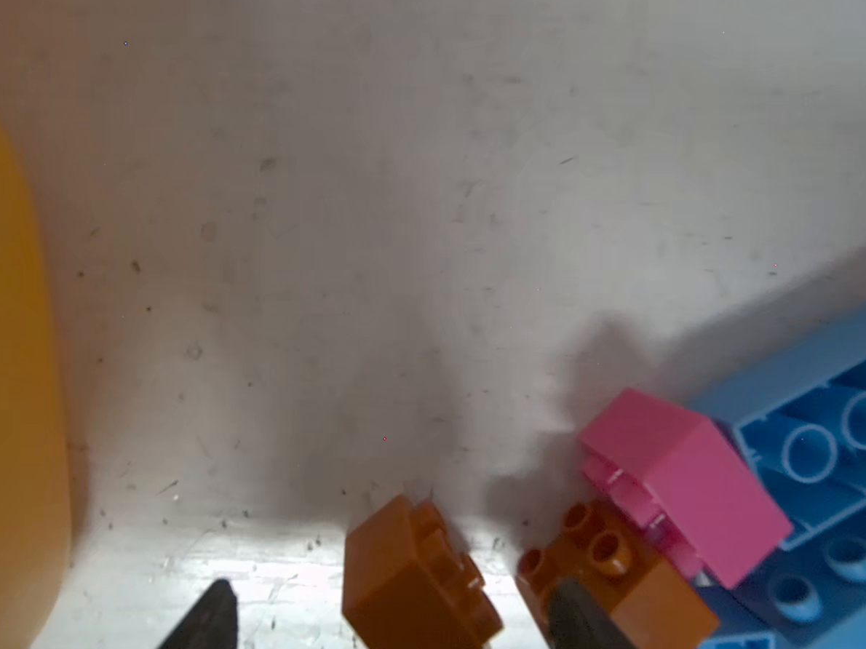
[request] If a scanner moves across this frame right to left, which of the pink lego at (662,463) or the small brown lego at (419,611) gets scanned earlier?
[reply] the pink lego
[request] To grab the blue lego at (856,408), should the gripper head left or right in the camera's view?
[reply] right
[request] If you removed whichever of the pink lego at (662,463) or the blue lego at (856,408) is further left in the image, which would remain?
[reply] the blue lego
